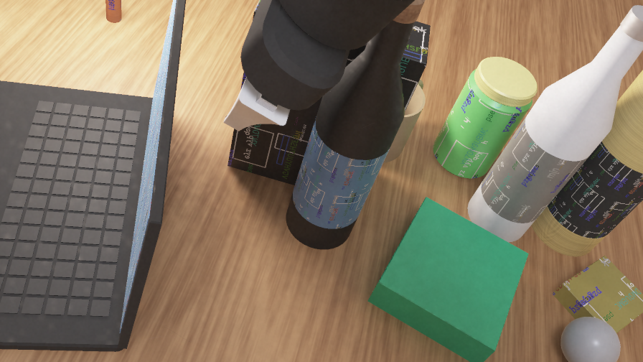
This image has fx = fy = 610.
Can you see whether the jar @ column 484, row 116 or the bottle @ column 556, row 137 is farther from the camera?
The jar is the more distant one.
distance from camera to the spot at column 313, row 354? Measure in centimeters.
That's 59 centimetres.
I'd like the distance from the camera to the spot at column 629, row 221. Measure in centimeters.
The camera is 81 centimetres from the spot at column 629, row 221.
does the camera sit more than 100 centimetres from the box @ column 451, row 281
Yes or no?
No
